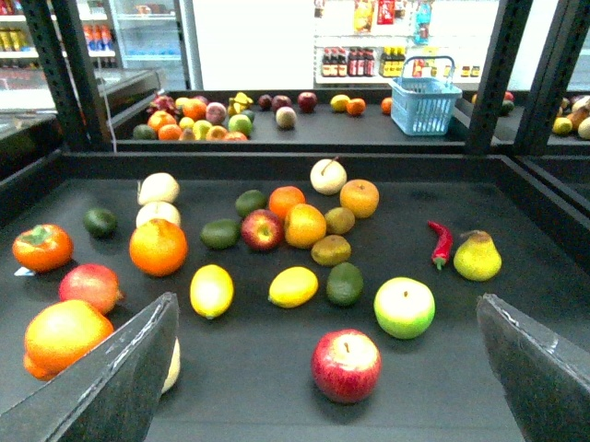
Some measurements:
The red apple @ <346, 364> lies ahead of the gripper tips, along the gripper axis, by 22.7 cm.
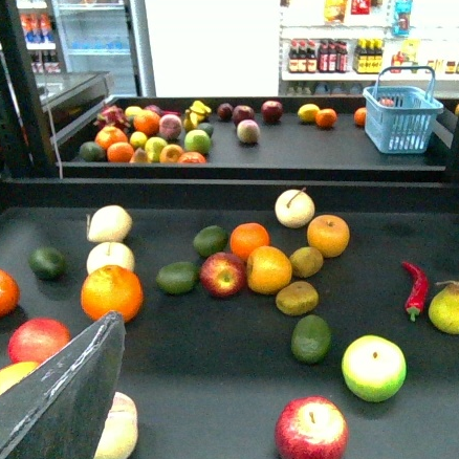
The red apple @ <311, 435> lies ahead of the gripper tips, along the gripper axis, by 20.2 cm.
